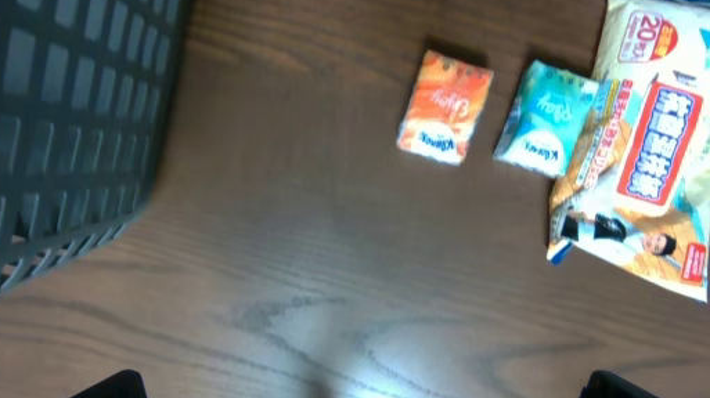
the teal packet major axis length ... 3 in
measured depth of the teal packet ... 13 in
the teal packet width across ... 2 in
